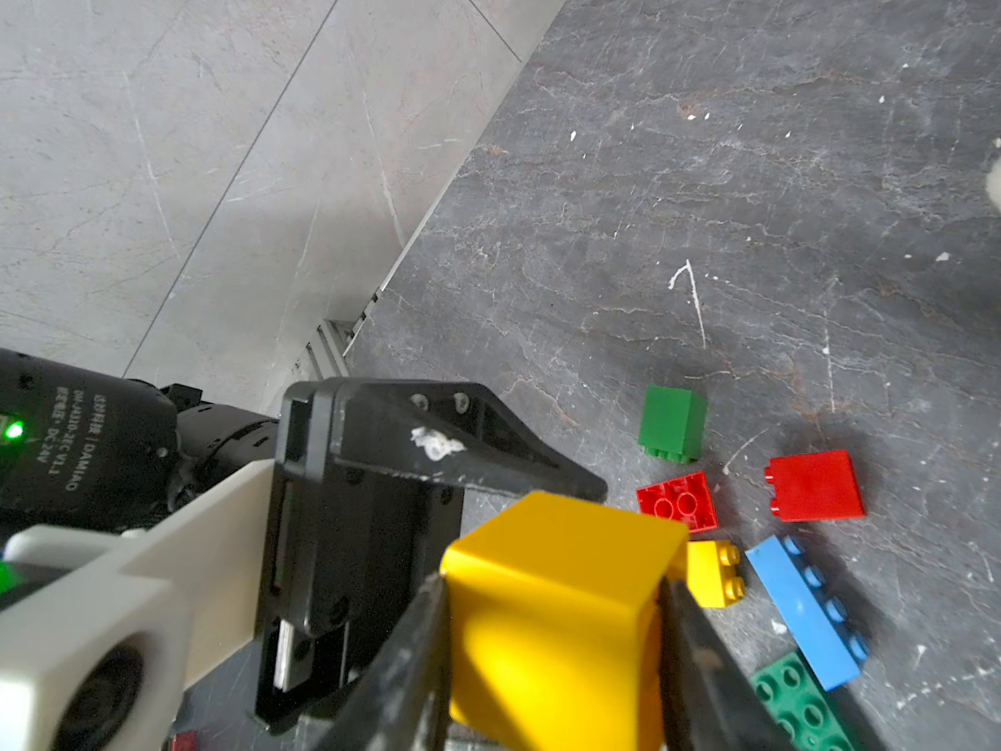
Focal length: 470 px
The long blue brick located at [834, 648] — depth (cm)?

Its depth is about 22.5cm.

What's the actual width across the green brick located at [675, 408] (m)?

0.039m, roughly.

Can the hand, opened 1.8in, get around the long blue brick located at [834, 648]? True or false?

True

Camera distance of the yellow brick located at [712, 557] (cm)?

Depth: 26.7cm.

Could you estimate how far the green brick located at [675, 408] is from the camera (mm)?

About 306mm.

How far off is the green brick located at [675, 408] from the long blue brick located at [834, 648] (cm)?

Roughly 13.7cm in a straight line.

